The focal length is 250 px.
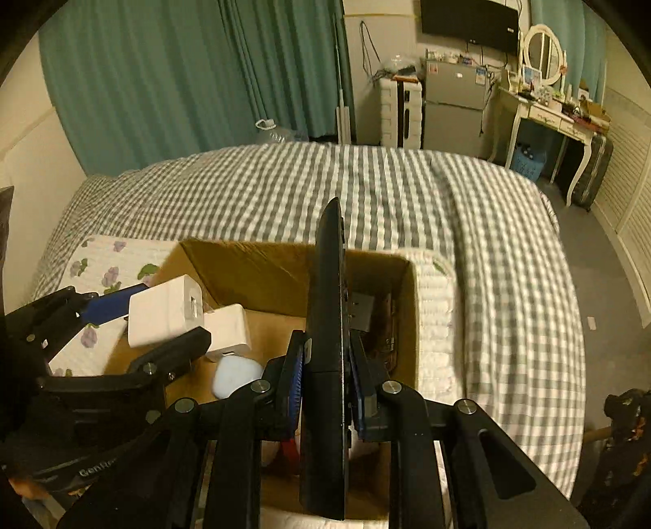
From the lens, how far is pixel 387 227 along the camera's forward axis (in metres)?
0.32

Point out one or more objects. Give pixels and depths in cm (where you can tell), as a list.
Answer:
- wall TV [468, 18]
- grey checked bedspread [366, 182]: 37.1 cm
- black remote control [328, 324]: 10.4 cm
- white dressing table [546, 110]
- small fridge [451, 110]: 122.1 cm
- box [252, 261]: 22.4 cm

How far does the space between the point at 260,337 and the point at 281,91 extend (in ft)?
7.31

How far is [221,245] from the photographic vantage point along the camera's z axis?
8.48 inches

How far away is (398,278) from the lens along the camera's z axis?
20.5 cm

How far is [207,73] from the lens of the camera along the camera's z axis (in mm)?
1227

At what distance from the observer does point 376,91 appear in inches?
59.61

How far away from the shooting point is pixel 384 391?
7.3cm

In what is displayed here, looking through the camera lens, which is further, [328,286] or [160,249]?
[160,249]

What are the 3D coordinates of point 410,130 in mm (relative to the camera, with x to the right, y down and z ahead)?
(559, -941, 1400)

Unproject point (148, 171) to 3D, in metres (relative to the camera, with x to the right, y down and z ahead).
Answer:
(-0.508, -0.291, 0.545)

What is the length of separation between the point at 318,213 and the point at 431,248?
0.526ft

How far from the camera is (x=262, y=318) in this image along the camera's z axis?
0.28m

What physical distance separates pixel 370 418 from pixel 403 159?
1.456 ft

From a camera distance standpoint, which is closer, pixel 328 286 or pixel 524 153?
pixel 328 286

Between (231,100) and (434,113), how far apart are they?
1542mm

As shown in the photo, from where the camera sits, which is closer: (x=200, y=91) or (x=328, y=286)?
(x=328, y=286)

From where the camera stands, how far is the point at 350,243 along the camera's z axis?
1.024ft
